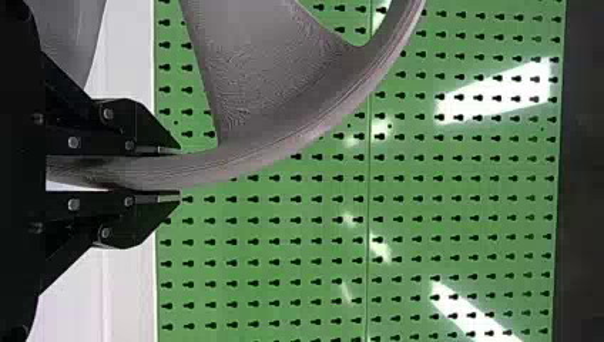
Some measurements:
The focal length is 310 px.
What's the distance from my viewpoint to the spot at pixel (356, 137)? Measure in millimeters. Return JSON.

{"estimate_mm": 747}

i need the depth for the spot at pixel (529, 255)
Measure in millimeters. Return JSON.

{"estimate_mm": 803}

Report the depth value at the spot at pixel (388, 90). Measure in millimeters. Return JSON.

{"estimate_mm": 761}

